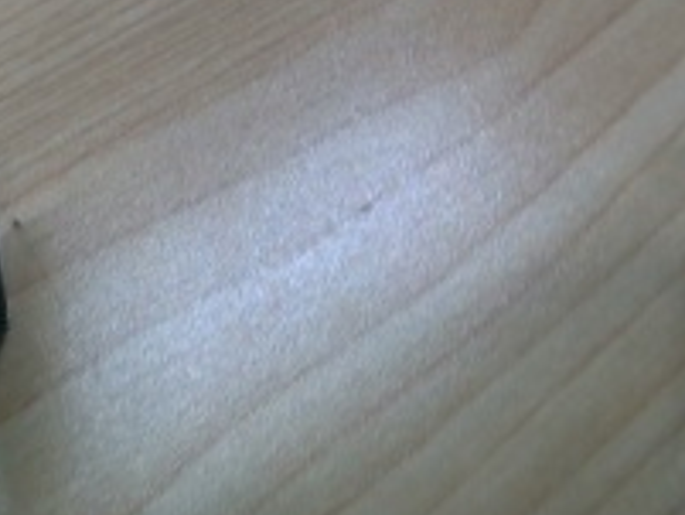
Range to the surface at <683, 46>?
approximately 112 mm
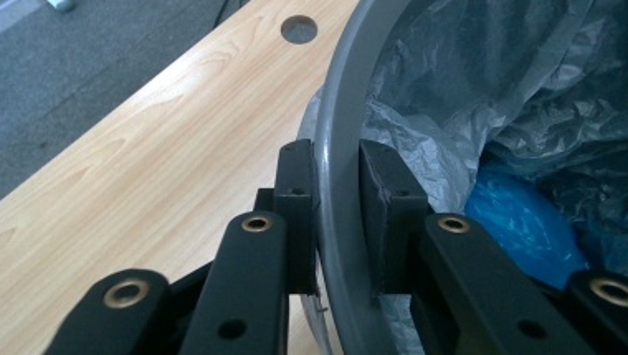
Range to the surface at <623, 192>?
approximately 228 mm
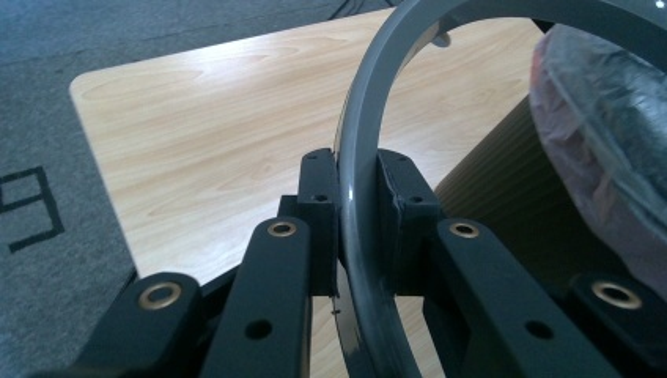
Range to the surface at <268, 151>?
approximately 421 mm
